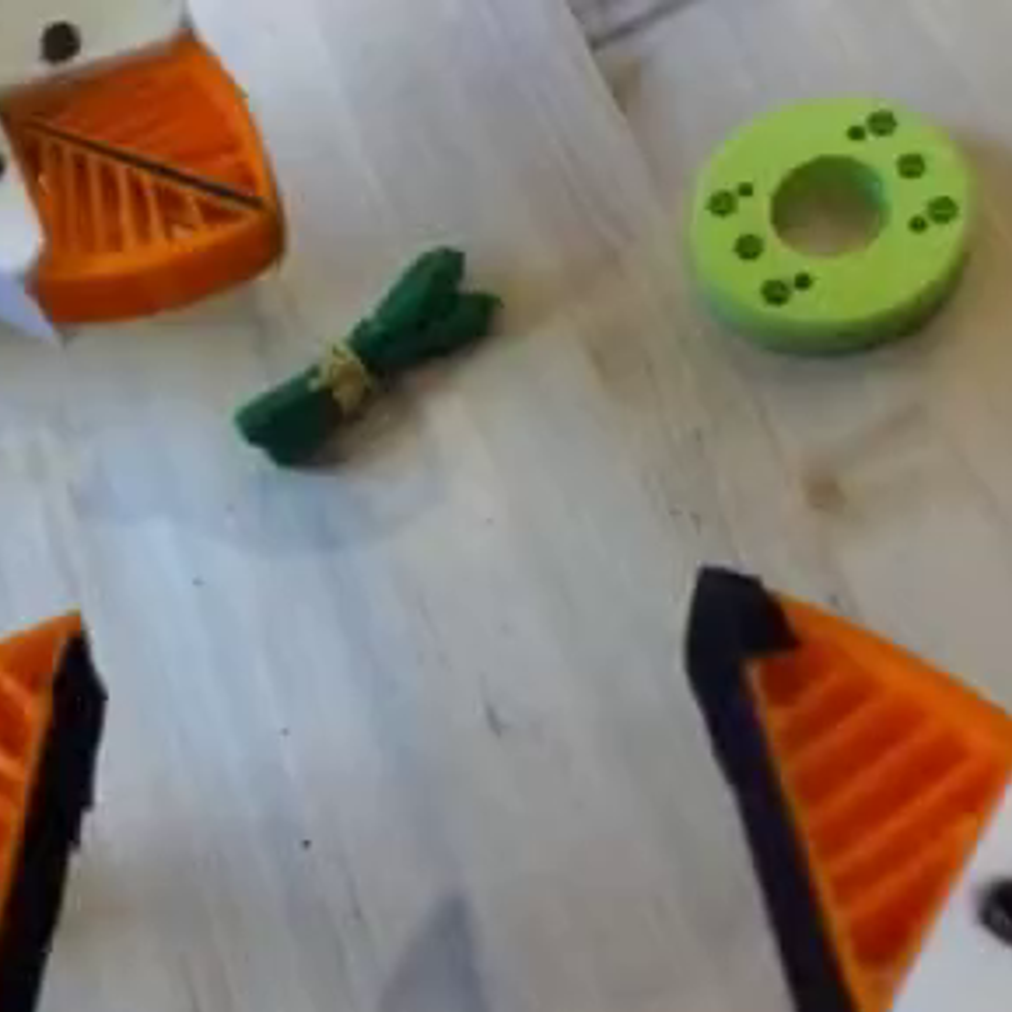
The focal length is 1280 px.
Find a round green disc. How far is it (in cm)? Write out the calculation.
Location: (831, 211)
Opposite edges: (691, 225), (968, 225)
Size in pixels = 968 − 691 = 277 px
True size ≈ 9.0 cm
Distance from the camera = focal length × true size ÷ size in pixels = 1280 × 9.0 ÷ 277 = 41.6 cm
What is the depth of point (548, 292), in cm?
48.0
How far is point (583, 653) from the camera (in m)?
0.434
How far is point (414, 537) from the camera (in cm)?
46.1
